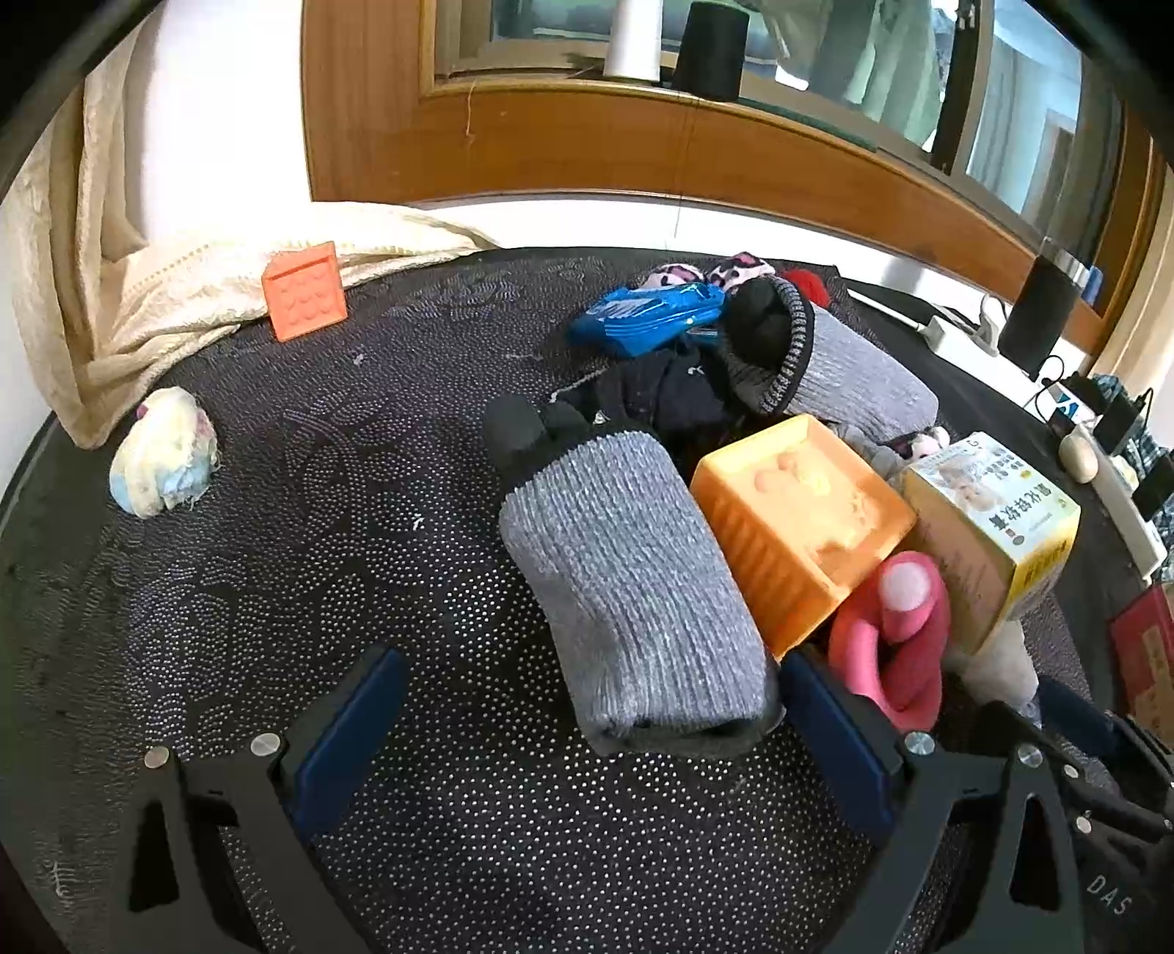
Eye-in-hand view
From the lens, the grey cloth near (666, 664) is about 9.0 centimetres away.
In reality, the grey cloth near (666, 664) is 4.6 centimetres wide.
